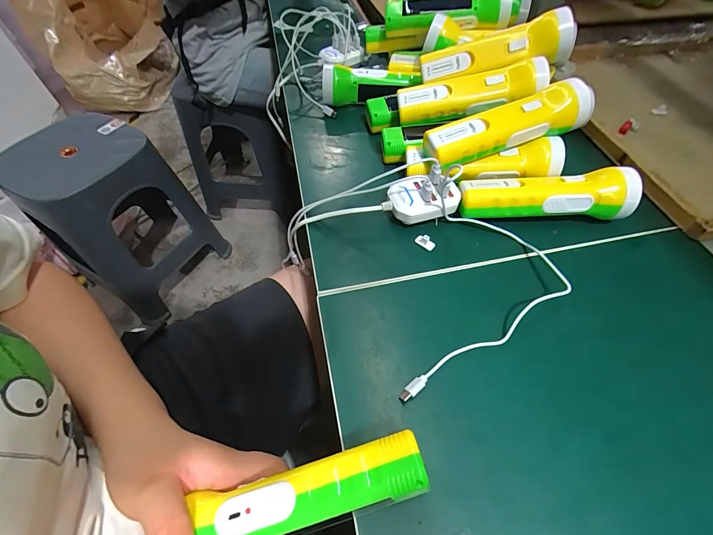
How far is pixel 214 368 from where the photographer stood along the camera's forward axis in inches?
14.76

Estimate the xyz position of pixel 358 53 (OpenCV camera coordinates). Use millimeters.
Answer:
(3, -361, 556)

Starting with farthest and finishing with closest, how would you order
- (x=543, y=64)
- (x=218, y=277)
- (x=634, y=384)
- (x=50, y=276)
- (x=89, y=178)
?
1. (x=218, y=277)
2. (x=89, y=178)
3. (x=543, y=64)
4. (x=50, y=276)
5. (x=634, y=384)

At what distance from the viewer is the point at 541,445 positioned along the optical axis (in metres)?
0.24

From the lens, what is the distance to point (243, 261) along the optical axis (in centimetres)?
124.9

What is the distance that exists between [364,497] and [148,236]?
146.0cm

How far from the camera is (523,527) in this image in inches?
8.39

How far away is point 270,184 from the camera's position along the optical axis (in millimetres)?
1237

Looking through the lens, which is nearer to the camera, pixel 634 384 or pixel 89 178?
pixel 634 384

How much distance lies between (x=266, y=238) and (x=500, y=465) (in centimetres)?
118.9

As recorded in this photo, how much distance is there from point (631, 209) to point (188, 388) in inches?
19.63

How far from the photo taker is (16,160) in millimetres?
810

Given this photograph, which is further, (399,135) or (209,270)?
(209,270)

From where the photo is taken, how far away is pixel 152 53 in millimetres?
2009

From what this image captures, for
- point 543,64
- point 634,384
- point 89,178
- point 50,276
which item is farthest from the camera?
point 89,178

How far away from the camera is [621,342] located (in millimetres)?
280

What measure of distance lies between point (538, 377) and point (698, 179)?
1.132 feet

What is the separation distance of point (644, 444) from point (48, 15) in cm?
263.3

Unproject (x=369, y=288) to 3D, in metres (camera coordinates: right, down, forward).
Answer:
(0.012, 0.020, 0.316)

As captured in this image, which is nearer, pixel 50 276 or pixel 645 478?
pixel 645 478

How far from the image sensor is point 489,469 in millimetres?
233

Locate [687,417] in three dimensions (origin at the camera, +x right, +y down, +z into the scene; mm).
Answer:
(249, 113, 248)

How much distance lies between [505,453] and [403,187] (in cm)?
25.0
